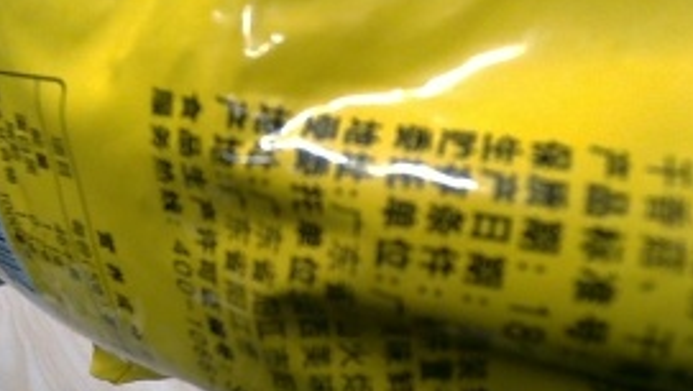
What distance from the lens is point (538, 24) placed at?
0.166 ft

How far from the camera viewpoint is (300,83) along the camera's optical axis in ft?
0.173

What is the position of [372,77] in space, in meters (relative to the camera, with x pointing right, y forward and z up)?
(0.002, 0.052, 0.011)

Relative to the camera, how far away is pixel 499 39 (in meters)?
0.051

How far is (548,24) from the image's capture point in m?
0.051

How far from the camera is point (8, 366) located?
0.873 ft

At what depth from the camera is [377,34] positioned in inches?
2.06

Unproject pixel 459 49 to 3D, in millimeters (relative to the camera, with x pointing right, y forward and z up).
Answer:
(10, 51, 13)

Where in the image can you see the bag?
[453,154]

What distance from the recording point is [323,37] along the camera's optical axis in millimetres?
53

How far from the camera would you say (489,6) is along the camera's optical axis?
0.169 ft
